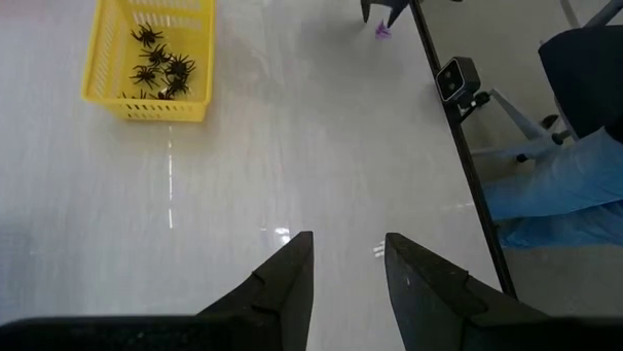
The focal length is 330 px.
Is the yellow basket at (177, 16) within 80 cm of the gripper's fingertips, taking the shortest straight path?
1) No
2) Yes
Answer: 2
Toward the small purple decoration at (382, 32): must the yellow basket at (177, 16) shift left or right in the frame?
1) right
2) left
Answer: 1
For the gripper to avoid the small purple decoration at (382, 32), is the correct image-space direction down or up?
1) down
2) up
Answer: 1
